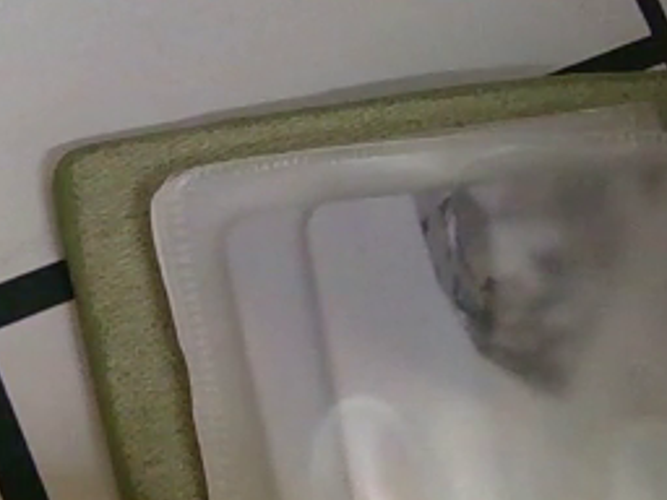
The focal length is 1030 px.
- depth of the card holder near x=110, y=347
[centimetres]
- The card holder near x=110, y=347 sits about 9.7 centimetres away.
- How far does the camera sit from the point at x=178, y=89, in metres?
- I'd estimate 0.107 metres.
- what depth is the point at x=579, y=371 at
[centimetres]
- 11.4 centimetres from the camera.
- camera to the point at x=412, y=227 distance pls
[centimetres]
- Its depth is about 11.2 centimetres.
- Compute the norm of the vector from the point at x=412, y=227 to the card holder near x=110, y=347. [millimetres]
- Roughly 35 millimetres in a straight line.
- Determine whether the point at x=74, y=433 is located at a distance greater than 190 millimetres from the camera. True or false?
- false
